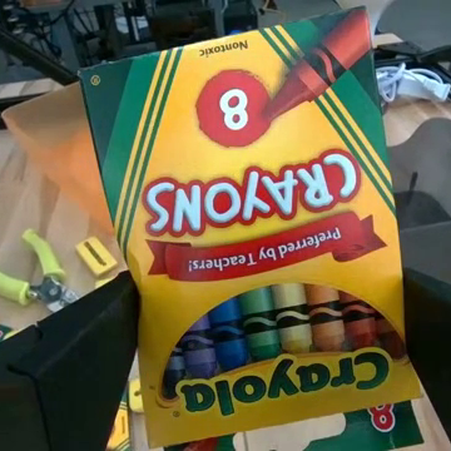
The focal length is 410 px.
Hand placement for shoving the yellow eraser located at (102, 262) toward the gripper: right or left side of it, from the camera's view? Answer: Left
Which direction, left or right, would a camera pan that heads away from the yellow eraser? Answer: Right
